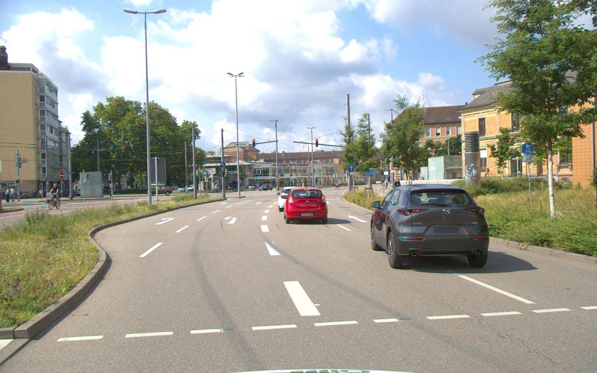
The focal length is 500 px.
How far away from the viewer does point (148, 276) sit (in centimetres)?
876

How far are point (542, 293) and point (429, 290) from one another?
5.07 feet

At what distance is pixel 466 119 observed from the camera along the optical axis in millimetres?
72341

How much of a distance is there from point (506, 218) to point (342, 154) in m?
32.2

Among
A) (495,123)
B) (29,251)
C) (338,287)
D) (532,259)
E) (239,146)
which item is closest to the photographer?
(338,287)

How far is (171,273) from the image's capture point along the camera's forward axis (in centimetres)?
906

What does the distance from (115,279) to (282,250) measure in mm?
4505

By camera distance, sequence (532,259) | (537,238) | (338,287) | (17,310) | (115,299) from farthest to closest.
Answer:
(537,238) > (532,259) > (338,287) > (115,299) > (17,310)

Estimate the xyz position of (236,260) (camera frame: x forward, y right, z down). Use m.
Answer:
(10.57, -1.41, 1.54)

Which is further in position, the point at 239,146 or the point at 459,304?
the point at 239,146

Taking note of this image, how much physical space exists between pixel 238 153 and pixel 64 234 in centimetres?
4626

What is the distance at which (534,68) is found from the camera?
457 inches

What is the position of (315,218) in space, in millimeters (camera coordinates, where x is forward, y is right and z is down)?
(20861, 510, 1402)

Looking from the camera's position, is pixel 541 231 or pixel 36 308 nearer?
pixel 36 308

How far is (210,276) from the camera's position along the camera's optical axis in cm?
861

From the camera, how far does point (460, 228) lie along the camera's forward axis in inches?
339

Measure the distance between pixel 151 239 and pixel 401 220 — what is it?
340 inches

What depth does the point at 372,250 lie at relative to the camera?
1192 cm

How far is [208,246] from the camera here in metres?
13.1

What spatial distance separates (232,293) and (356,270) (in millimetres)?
2844

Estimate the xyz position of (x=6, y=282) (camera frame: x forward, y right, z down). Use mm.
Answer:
(7614, -4511, 1436)

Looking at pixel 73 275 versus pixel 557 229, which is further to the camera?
pixel 557 229

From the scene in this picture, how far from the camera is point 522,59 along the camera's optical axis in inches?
446
